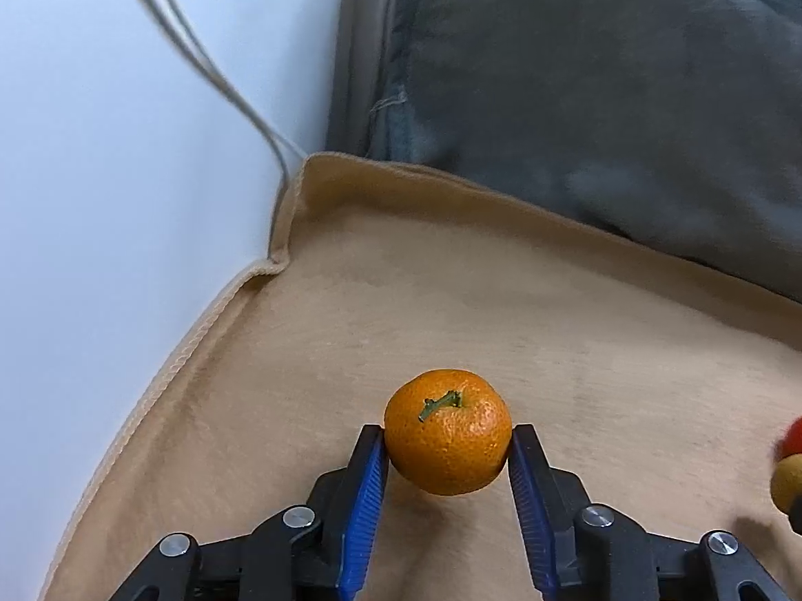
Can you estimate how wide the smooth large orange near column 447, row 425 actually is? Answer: Around 3.4 centimetres.
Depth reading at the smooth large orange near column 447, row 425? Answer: Around 10.6 centimetres.
